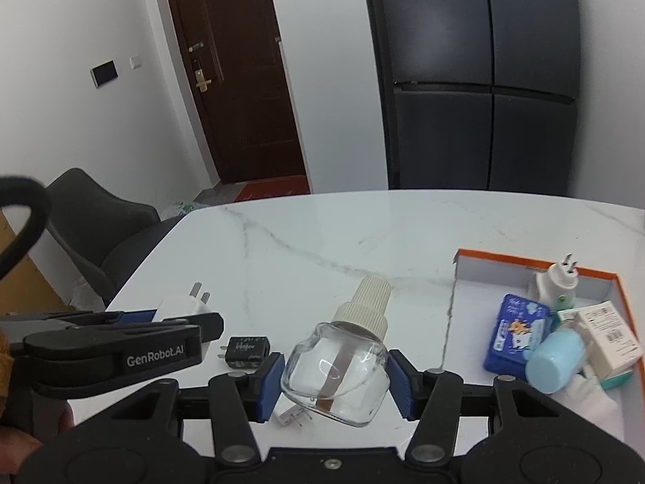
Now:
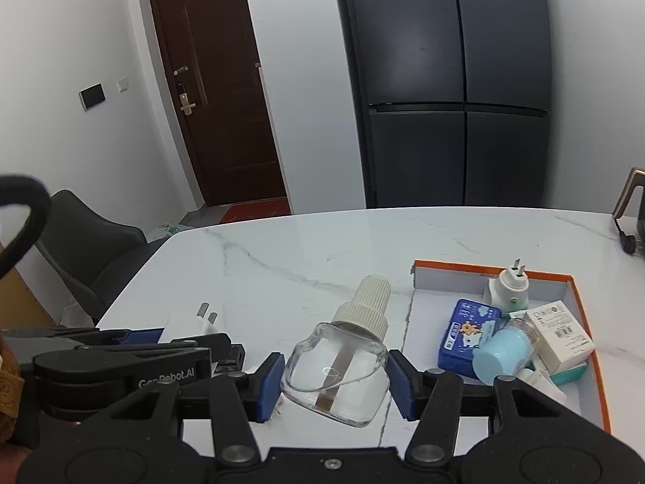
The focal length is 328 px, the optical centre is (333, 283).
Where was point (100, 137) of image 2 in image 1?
[113, 114]
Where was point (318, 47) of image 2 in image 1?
[342, 22]
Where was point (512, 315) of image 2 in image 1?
[560, 314]
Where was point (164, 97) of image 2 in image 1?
[179, 74]
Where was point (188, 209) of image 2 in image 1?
[203, 187]
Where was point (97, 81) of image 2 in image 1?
[109, 58]
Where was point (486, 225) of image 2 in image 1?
[524, 213]
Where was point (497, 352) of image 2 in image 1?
[553, 357]
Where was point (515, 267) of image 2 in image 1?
[565, 262]
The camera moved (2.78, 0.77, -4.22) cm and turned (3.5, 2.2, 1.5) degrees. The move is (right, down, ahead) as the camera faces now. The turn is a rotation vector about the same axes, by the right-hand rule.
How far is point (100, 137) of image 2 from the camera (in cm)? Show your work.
In image 1: (113, 114)
Lens distortion: too large to triangulate
Depth by eye ≈ 144.0 cm
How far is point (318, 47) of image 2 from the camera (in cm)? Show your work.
In image 1: (342, 22)
Lens distortion: too large to triangulate
Depth by eye ≈ 100.1 cm
